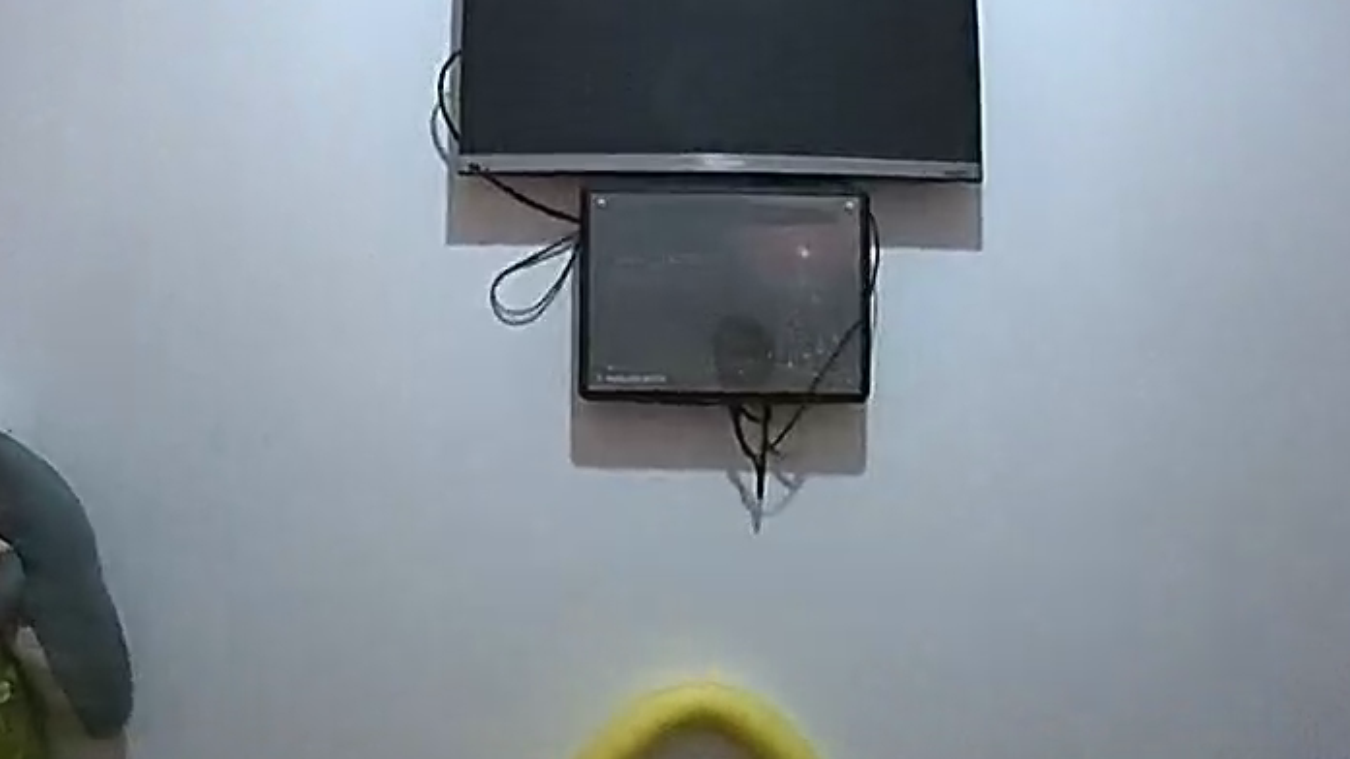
camera depth of the smaller screen at (725, 293)	1.59m.
dark television position in the image	(719, 26)
